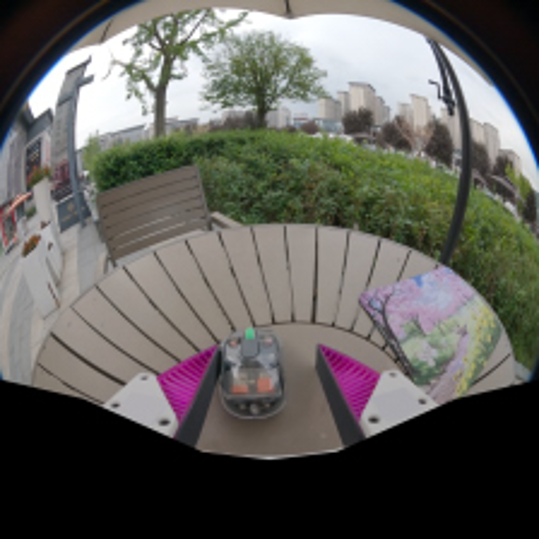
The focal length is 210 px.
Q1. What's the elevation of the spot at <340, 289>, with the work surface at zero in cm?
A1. 0.0

